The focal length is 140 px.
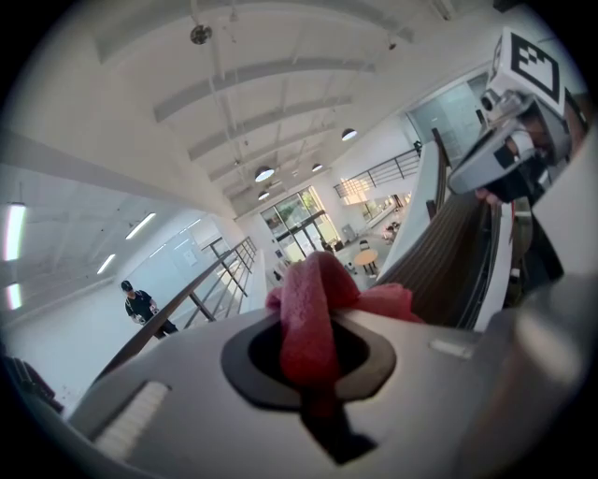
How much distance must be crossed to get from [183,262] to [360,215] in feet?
31.884

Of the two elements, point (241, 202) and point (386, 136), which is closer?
point (386, 136)

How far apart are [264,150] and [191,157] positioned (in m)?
2.609

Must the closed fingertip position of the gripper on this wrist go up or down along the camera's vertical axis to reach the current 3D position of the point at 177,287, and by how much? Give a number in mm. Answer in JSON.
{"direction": "down", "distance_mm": 1787}

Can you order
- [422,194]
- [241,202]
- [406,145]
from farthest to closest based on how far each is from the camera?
[241,202]
[406,145]
[422,194]

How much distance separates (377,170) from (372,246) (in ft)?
12.031

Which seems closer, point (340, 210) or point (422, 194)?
point (422, 194)

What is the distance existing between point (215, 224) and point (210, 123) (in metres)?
2.829

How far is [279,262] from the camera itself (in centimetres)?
766.7

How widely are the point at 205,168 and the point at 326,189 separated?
21.893 ft

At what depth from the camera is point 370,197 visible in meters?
6.384

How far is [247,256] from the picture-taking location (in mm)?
4873

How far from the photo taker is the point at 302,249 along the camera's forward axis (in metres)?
8.390

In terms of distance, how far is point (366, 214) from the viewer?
9.169 meters

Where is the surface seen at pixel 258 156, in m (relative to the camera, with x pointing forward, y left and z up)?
(4.557, 1.504, 2.735)

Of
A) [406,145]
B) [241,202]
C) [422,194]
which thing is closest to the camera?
[422,194]

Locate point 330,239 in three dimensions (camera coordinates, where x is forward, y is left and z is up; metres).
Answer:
(8.862, -1.914, -0.437)

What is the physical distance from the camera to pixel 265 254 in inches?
295.97

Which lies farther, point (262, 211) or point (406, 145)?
point (262, 211)

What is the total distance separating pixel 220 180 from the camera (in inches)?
191.21

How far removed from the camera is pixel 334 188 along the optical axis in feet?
28.056

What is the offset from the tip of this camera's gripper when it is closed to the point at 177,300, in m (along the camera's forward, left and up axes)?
(0.796, 1.066, -0.528)

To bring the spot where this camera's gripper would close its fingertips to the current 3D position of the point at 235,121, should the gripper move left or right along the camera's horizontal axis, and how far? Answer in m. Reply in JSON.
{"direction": "left", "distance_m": 1.618}

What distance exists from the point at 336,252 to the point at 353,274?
9.484ft

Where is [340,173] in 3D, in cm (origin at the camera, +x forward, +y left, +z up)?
(735.6, -224.3, 333.5)

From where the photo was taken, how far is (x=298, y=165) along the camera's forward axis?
7.282m

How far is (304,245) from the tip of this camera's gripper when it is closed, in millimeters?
8344
